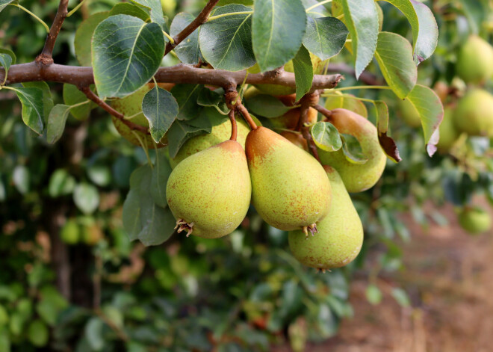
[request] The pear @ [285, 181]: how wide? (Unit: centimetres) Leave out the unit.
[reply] 6.1
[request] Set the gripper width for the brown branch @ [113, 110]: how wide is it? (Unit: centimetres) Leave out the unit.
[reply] 0.5
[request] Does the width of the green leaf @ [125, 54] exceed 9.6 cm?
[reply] no
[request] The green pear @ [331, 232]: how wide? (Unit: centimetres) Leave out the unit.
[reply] 6.0
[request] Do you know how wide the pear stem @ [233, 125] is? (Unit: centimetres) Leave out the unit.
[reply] 0.4
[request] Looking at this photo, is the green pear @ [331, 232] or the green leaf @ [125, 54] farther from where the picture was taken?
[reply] green pear
